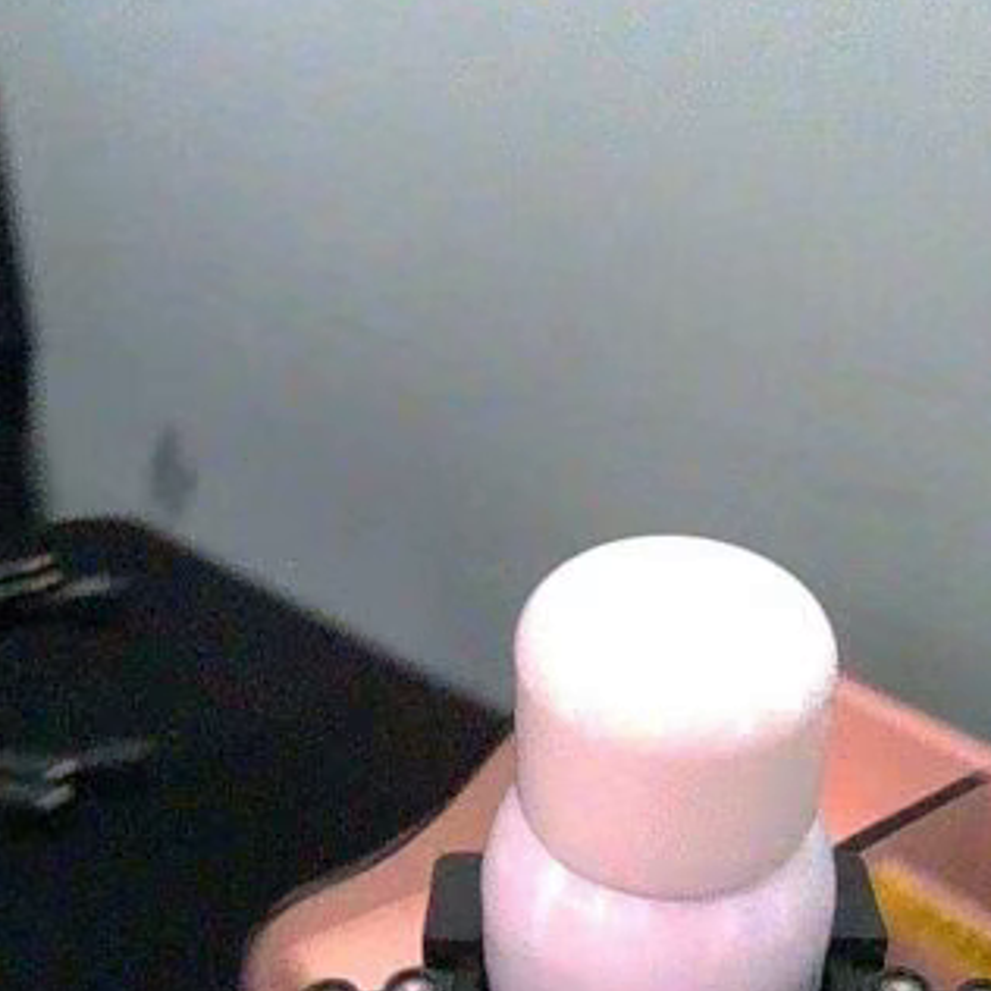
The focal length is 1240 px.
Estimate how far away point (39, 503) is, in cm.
104.5
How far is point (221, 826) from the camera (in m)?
0.549
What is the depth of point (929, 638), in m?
0.460
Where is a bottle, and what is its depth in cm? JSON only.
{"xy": [657, 870], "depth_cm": 12.1}
